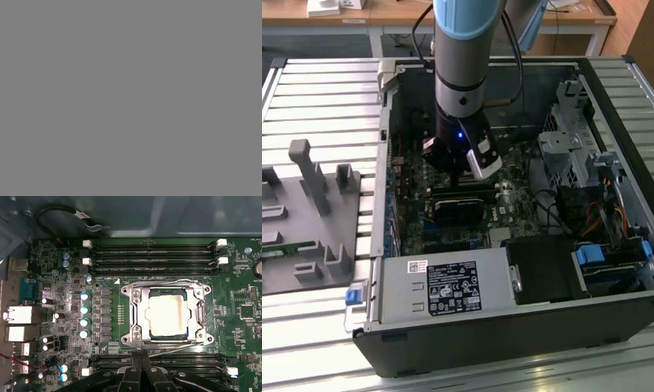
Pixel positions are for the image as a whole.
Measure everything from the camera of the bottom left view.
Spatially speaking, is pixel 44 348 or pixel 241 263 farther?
pixel 241 263

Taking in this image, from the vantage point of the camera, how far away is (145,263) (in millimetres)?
185

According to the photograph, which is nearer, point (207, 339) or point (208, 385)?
point (208, 385)

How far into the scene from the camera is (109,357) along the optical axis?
17.5cm

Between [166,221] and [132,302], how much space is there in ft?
0.297

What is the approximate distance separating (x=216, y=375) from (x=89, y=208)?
0.686ft

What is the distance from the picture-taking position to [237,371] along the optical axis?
6.27 inches

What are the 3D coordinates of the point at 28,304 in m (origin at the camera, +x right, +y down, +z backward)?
(-0.114, 0.010, -0.180)

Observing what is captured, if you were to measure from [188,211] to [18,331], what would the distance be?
19.6 cm

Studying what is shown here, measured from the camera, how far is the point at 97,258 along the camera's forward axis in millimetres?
185

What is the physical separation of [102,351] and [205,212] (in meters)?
0.174

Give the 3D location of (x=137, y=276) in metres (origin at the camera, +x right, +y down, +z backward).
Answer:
(0.009, -0.022, -0.188)

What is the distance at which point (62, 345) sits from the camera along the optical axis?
17.7 centimetres

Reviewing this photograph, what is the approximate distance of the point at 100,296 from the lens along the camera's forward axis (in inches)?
7.29

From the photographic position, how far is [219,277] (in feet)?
0.616

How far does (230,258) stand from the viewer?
0.624ft

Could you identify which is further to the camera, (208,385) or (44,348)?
(44,348)

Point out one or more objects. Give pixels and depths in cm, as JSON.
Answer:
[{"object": "cpu cover", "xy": [137, 314], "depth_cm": 17.7}, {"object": "green motherboard", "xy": [106, 298], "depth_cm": 17.9}]
